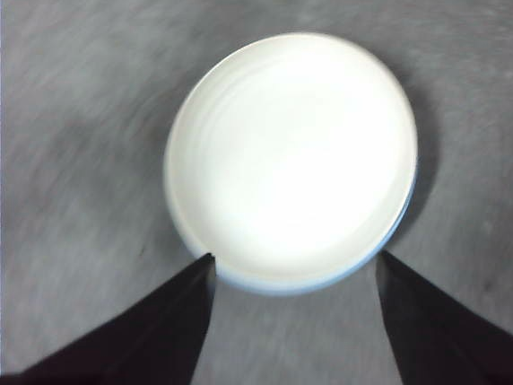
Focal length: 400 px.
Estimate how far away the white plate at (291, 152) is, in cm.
31.2
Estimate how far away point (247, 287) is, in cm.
31.9
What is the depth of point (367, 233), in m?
0.29
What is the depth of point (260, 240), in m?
0.32
